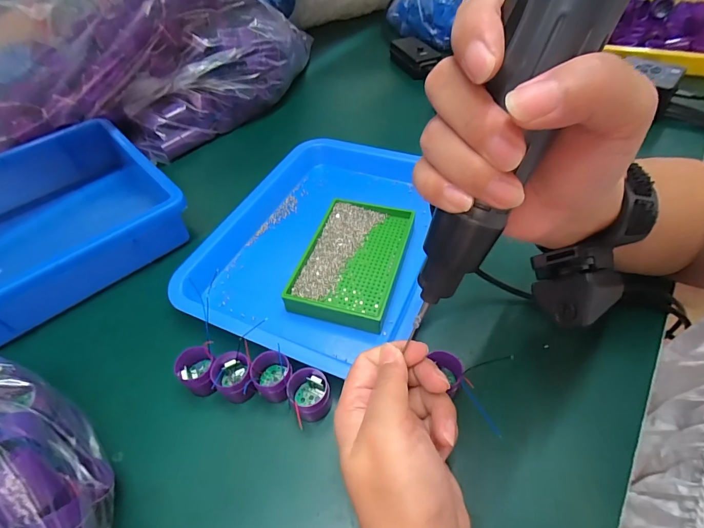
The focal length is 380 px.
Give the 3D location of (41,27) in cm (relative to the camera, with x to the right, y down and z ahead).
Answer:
(-52.7, -40.2, 64.3)

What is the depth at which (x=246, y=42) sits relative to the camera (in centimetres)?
51.3

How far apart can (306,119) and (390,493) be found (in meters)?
0.633

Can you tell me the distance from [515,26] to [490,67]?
0.021m

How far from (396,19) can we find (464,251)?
2.632 ft

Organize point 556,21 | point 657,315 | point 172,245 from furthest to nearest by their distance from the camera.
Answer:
point 172,245, point 657,315, point 556,21

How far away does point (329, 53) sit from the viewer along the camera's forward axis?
29.80 inches

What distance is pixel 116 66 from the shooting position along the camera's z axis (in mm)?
493

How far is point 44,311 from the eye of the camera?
347mm

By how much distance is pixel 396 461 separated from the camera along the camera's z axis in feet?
0.560

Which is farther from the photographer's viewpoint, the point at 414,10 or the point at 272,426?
the point at 414,10

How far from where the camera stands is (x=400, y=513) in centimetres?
16.4

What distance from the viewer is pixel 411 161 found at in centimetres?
44.8

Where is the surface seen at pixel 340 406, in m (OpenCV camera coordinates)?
(-0.006, 0.081, 0.216)

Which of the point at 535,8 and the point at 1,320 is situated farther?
the point at 1,320

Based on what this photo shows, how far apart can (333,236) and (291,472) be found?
210 mm

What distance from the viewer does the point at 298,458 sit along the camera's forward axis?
27.0cm

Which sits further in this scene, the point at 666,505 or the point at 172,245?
the point at 172,245

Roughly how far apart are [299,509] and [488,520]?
0.403ft

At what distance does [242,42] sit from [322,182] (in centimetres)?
22.8

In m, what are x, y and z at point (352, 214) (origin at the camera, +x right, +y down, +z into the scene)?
(0.001, -0.052, 0.400)

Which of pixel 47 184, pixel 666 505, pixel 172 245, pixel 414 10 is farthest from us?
pixel 414 10

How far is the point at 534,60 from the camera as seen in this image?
139 mm
